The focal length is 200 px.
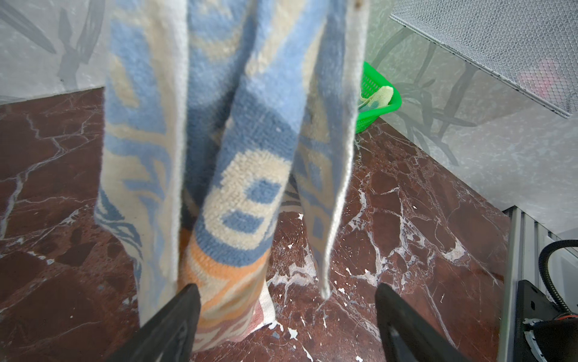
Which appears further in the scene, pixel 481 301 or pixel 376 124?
pixel 376 124

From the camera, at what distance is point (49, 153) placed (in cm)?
27.4

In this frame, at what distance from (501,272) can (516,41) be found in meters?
0.374

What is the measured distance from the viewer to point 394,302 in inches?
3.07

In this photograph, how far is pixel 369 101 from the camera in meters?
0.453

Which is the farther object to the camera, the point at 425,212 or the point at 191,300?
the point at 425,212

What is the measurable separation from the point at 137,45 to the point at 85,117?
14.89 inches

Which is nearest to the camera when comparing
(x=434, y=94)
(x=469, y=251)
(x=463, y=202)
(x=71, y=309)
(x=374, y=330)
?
(x=71, y=309)

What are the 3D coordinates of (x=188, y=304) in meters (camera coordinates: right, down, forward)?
(-0.041, 0.048, 0.084)

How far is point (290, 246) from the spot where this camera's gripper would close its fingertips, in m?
0.200

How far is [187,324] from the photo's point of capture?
0.271 ft

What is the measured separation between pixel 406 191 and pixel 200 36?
1.499ft

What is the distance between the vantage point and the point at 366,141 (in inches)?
19.14

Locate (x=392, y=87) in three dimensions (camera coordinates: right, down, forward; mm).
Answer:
(220, -182, 429)

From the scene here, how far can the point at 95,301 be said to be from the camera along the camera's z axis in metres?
0.204

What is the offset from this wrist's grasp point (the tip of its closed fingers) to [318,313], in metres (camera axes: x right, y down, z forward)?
(0.039, 0.103, 0.157)

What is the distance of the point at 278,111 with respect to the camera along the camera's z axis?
0.066 meters

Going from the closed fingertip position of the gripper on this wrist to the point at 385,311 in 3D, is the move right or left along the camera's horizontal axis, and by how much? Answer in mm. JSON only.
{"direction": "right", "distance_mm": 41}

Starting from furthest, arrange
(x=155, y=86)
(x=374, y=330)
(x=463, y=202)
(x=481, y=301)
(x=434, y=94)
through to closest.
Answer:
1. (x=434, y=94)
2. (x=463, y=202)
3. (x=481, y=301)
4. (x=374, y=330)
5. (x=155, y=86)

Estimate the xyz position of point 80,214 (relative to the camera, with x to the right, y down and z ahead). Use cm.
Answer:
(-24.9, 3.8, 24.3)

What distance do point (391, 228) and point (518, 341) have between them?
0.707 feet

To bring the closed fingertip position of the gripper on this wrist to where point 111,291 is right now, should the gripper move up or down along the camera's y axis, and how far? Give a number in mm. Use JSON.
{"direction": "down", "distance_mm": 57}

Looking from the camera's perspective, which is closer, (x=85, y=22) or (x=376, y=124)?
(x=85, y=22)

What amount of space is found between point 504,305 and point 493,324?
5.0 cm

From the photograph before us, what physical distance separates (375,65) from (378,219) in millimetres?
442

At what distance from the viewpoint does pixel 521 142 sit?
446 millimetres

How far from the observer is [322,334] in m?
0.240
